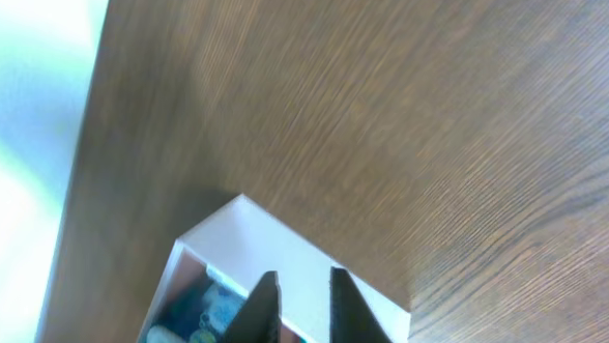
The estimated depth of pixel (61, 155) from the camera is forty centimetres.
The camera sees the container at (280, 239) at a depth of thirty centimetres.
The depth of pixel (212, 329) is thirty centimetres.
